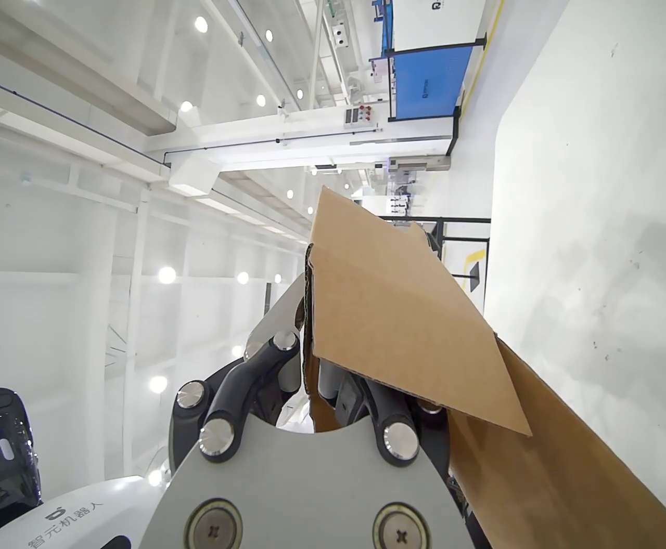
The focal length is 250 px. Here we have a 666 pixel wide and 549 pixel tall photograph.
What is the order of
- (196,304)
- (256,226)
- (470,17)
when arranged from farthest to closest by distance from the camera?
(256,226) → (196,304) → (470,17)

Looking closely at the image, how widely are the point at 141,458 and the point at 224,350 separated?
1.81m

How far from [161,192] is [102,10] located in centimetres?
214.8

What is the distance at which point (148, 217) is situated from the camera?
3449 millimetres

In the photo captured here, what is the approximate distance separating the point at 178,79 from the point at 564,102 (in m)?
4.54

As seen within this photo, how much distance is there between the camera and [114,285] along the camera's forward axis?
3.06m

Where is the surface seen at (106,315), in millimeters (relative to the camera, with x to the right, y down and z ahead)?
(-2531, 579, 2920)

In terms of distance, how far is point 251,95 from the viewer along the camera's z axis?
14.644ft

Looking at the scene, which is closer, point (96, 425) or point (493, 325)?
point (493, 325)

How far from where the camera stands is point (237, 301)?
4.78 meters

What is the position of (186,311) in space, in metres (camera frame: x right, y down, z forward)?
(-2.080, 0.685, 3.884)

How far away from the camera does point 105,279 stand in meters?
2.95

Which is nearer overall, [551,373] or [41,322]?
[551,373]

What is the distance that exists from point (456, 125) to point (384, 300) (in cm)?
445.2

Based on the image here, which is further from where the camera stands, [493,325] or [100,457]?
[100,457]

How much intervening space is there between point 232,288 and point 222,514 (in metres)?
4.94

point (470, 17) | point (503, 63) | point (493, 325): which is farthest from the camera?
point (470, 17)

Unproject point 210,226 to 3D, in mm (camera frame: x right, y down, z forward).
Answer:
(-1902, -705, 4358)

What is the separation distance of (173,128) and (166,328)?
2.85 meters

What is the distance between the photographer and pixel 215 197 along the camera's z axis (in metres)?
3.96

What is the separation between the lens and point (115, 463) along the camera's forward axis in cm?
288.4

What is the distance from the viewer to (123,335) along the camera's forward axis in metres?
3.12

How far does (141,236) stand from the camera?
3.33 metres
